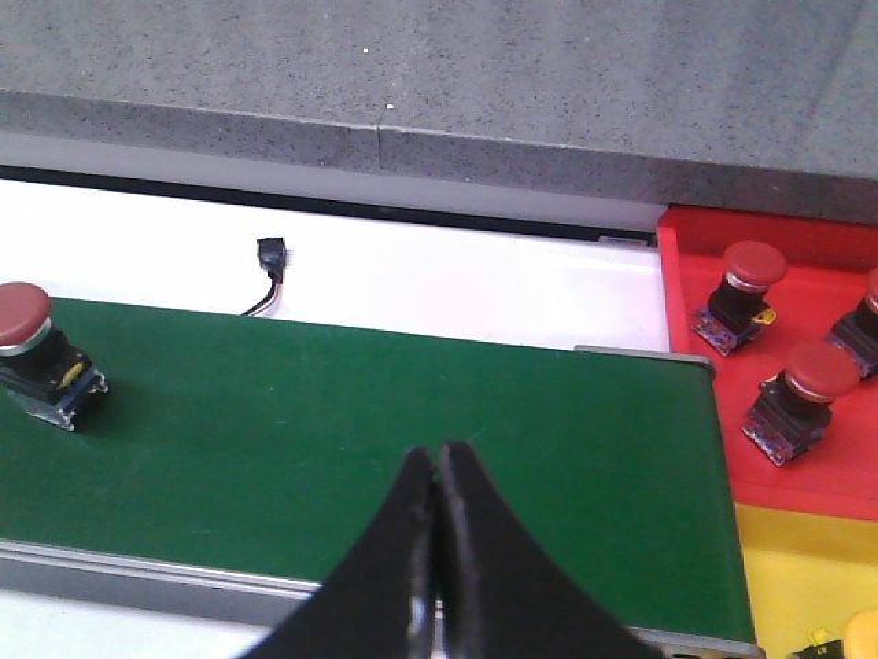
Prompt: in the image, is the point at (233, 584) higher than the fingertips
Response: No.

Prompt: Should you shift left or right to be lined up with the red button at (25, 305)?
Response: Left, judging by the image.

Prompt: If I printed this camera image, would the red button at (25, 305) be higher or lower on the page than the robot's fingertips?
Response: The red button at (25, 305) is higher in the camera image.

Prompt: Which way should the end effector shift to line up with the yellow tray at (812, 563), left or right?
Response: From what I can see, right.

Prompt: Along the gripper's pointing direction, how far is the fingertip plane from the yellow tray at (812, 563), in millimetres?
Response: About 205 mm along the axis.

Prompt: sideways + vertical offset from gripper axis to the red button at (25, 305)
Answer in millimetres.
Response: The alignment correction needed for the red button at (25, 305) in the gripper frame is 197 mm to the left and 38 mm down.

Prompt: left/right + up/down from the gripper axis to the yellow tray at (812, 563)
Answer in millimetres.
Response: Shift 203 mm to the right and 188 mm down.

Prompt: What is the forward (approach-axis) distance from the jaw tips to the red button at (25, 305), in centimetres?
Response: 20.2 cm more.

